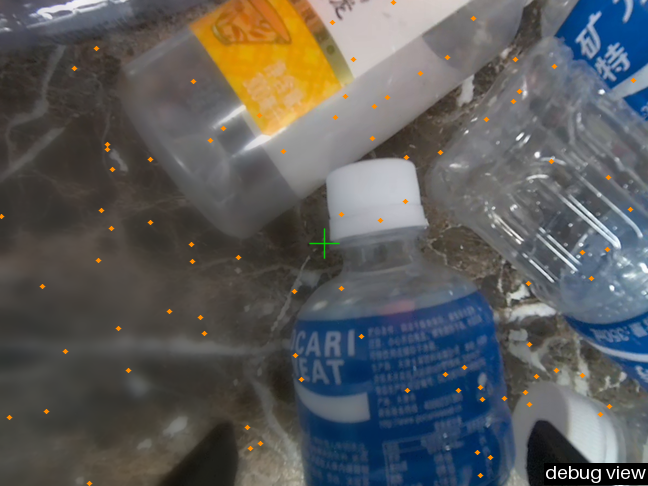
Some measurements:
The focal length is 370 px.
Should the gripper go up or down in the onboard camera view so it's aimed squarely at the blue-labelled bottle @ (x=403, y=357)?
Up.
